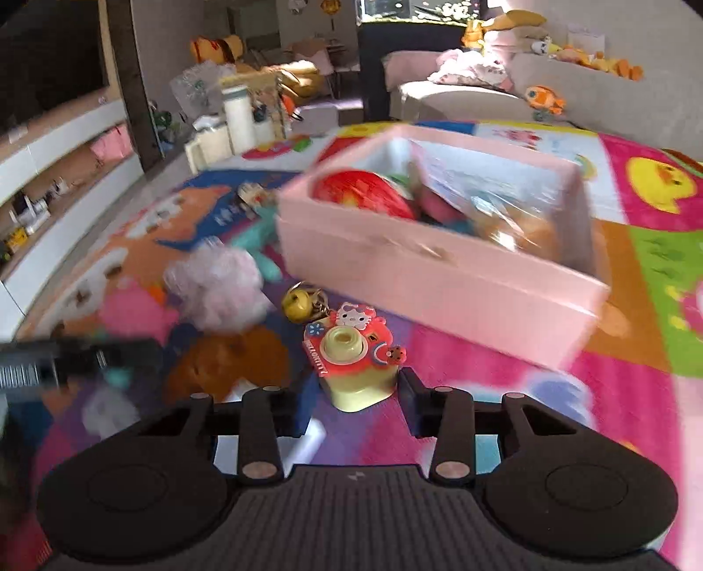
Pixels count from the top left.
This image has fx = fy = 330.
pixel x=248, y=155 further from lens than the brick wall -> I can't see the brick wall here.
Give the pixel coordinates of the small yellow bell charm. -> x=299, y=303
